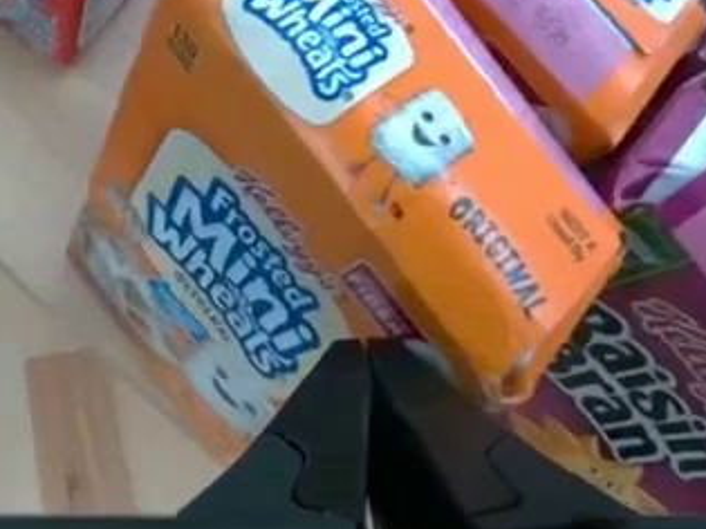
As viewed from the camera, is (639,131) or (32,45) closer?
(639,131)

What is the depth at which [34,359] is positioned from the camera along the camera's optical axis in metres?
0.32

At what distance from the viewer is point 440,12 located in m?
0.10

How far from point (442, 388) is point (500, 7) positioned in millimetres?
63

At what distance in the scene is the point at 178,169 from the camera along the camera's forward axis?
0.391 feet

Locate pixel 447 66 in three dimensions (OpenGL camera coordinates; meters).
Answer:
(0.013, 0.027, -0.100)

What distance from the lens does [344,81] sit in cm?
9.4

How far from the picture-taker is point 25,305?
322mm

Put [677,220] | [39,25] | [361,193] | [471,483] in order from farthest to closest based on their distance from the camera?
[39,25], [677,220], [361,193], [471,483]

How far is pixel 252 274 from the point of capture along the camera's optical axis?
4.81 inches

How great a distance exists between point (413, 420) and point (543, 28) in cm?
7.0

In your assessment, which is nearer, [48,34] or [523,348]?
[523,348]

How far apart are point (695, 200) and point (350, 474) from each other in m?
0.08

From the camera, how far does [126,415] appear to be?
329mm

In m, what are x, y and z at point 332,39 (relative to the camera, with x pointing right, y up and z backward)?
(-0.003, 0.030, -0.095)

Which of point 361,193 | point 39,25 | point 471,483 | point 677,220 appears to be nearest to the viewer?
point 471,483

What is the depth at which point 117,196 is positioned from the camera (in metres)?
0.14

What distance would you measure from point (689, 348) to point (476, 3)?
6.8 cm

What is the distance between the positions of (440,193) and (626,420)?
0.08 m

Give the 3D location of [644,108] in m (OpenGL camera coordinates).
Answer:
(0.050, 0.027, -0.128)

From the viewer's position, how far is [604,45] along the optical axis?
4.61 inches

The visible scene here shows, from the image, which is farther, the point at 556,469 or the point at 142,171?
the point at 142,171

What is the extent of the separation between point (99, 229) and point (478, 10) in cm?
9.2
